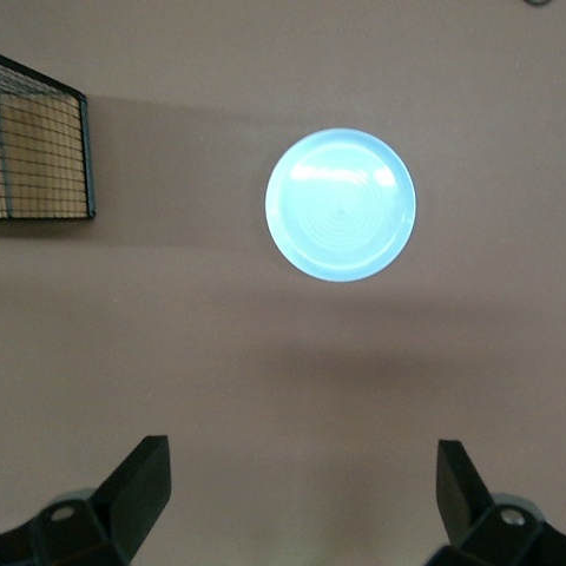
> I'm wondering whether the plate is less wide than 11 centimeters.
no
